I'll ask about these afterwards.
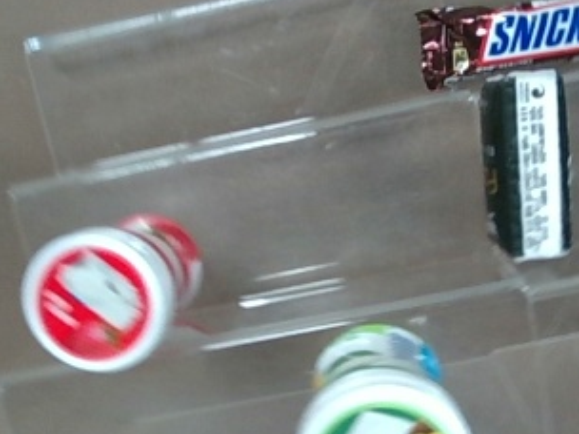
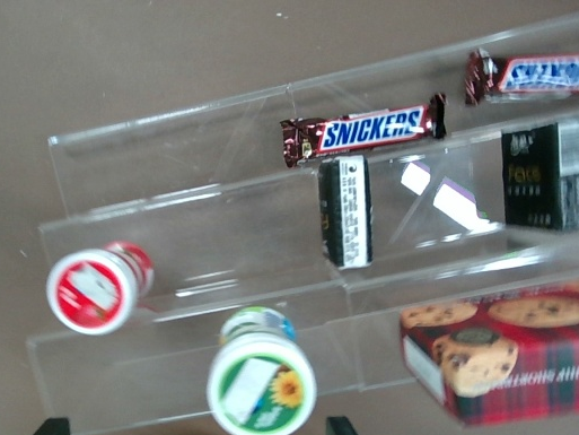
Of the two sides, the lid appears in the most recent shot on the left.
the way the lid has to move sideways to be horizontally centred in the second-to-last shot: right.
